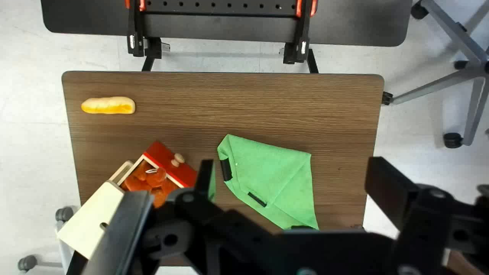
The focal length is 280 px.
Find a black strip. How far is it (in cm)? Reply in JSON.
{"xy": [224, 162], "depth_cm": 59.8}
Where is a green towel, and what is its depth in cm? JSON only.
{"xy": [270, 182], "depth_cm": 59.6}
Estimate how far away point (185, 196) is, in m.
0.117
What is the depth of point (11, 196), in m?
1.495
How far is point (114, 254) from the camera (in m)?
0.082
